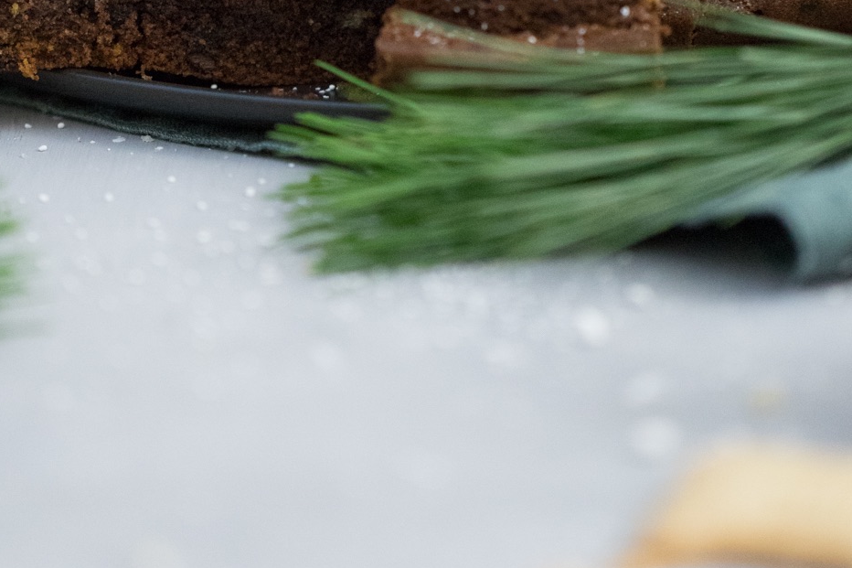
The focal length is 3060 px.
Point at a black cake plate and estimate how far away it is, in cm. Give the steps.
Position in the image: (199, 98)
Edges: (13, 85), (381, 111)
Size in the image = sqrt((381 - 13)**2 + (111 - 85)**2) = 369 px
Real size ~ 5.1 cm
Depth = focal length * real size / size in the image = 3060 * 5.1 / 369 = 42.3 cm
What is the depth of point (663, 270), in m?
0.379
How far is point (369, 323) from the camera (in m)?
0.366
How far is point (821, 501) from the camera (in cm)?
32.8
